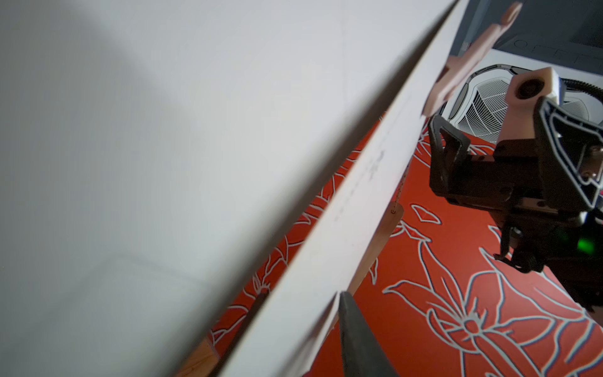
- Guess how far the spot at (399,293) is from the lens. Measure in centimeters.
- 55.7 centimeters.
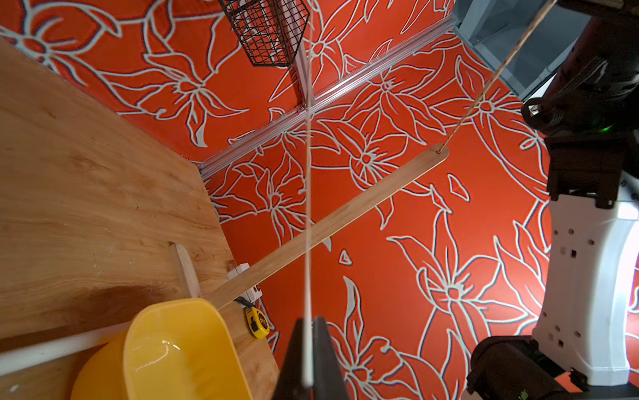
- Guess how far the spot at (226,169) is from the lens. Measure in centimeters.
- 80.0 centimeters.
